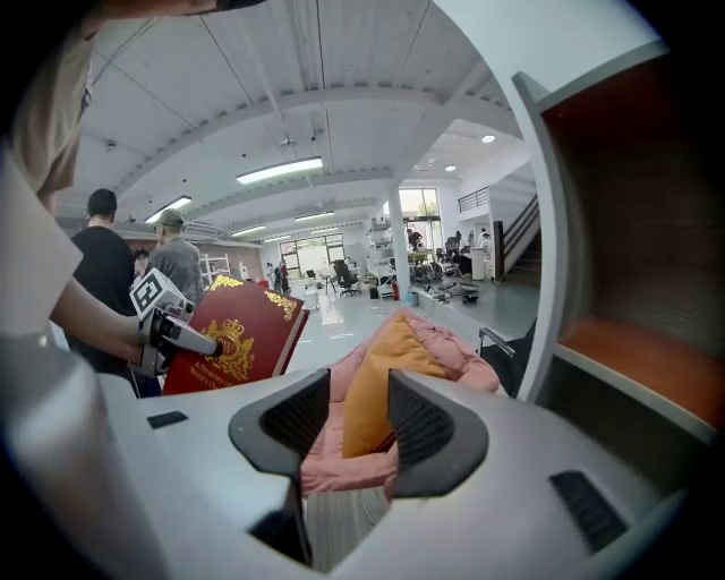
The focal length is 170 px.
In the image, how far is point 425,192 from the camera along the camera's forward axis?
483.0 cm

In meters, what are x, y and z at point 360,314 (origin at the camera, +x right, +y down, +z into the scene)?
(-0.012, 0.513, 3.460)

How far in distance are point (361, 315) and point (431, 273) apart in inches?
84.29

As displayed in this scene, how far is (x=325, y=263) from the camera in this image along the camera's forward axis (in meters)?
4.975

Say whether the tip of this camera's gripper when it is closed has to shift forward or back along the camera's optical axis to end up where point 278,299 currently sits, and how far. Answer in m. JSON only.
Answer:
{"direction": "forward", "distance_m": 0.138}

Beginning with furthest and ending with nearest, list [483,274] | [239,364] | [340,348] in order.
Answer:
[483,274]
[340,348]
[239,364]

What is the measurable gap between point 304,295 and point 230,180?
2938 mm

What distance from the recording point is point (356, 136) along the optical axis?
196.8cm

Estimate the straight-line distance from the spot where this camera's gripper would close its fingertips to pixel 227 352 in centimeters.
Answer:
21.7

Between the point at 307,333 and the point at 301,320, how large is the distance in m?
2.799

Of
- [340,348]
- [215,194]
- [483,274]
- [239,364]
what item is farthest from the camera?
[483,274]

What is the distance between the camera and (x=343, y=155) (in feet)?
8.052

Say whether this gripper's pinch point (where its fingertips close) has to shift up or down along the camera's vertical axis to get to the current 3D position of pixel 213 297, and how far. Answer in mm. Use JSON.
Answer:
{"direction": "up", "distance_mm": 39}

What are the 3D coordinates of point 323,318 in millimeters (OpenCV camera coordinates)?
(-779, 612, 3459)

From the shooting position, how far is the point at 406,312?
2.642ft

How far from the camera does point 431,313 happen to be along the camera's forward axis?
9.231ft

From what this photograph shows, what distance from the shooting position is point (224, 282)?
0.250 metres

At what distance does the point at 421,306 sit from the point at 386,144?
9.488 ft

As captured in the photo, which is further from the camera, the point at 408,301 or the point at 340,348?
the point at 408,301

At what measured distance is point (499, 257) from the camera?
2978mm

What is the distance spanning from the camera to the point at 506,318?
5.429 ft

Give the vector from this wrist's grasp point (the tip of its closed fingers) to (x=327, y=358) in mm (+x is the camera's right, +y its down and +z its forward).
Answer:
(-406, 807, 1920)

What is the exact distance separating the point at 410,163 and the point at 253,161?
8.319 feet

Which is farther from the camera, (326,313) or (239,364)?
(326,313)

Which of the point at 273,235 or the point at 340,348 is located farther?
the point at 273,235

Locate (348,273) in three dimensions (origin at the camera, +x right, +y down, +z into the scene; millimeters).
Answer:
(-371, -443, 4871)

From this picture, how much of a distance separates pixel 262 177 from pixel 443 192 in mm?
4998
